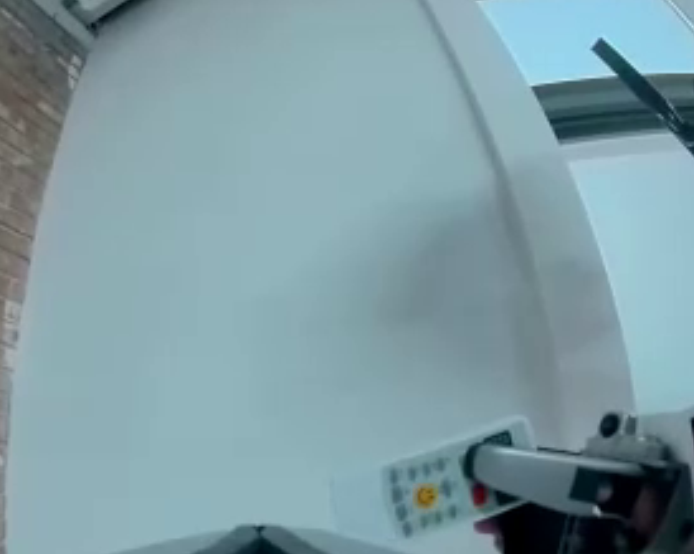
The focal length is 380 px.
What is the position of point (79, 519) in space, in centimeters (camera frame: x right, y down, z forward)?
(-47.2, 44.1, 49.4)

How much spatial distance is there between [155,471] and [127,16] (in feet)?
5.074

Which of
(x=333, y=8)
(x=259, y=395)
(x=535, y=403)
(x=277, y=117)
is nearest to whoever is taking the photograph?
(x=535, y=403)

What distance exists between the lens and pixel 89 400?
1.920ft

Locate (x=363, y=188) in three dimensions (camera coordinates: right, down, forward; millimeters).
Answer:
(28, -141, 625)

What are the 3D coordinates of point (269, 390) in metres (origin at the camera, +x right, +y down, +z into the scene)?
(-0.108, 0.164, 0.527)

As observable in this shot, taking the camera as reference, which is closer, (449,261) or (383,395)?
(383,395)

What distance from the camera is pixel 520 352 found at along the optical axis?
48.0 cm

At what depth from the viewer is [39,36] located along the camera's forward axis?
0.917 meters

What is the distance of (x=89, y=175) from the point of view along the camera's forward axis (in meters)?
0.836

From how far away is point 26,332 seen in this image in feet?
2.284

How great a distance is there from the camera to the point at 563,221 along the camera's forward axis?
0.516 m

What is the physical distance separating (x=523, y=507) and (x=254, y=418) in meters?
0.380

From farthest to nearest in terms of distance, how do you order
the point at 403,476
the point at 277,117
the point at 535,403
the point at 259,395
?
the point at 277,117, the point at 259,395, the point at 535,403, the point at 403,476

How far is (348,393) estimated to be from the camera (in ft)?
1.651

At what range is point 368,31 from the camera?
777mm

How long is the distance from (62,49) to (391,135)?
121.4 cm

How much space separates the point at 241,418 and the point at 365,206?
0.377 m

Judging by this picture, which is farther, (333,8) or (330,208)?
(333,8)

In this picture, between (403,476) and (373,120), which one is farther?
(373,120)

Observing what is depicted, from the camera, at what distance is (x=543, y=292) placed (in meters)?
0.486

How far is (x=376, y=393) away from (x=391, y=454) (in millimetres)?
81

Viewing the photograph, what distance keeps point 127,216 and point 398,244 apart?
0.569 meters
